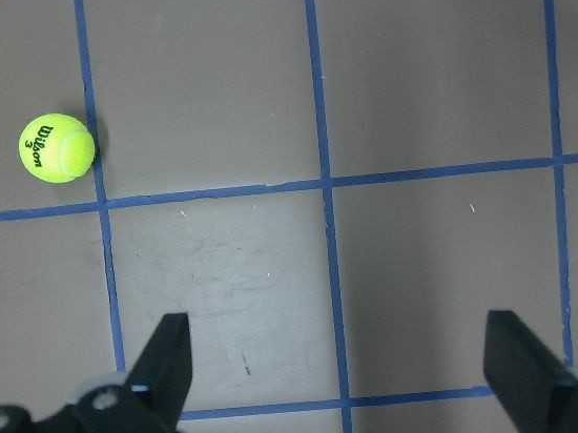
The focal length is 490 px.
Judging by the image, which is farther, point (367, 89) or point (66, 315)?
point (66, 315)

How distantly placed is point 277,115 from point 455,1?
0.701ft

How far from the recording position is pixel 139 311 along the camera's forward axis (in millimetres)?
534

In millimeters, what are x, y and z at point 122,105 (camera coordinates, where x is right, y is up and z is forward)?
(-174, 116, 514)

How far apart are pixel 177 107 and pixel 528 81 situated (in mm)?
362

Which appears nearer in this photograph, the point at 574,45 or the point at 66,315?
the point at 574,45

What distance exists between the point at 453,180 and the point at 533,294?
0.486 ft

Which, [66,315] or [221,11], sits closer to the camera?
[221,11]

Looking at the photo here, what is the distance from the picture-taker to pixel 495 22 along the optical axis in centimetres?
48.8

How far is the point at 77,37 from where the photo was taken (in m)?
0.510

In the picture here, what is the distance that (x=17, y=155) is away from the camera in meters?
0.524

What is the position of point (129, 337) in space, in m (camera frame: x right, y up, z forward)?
(-0.171, -0.131, 0.537)

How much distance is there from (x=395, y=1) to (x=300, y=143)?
0.568 ft

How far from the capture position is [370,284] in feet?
1.704

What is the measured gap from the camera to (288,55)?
501 mm

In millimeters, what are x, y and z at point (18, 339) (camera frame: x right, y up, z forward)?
(-294, -134, 543)

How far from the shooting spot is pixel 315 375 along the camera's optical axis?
53.1cm

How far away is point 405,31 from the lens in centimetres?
49.3

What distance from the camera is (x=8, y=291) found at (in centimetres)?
53.9

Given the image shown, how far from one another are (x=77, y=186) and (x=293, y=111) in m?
0.242

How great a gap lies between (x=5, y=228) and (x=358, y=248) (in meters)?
0.377
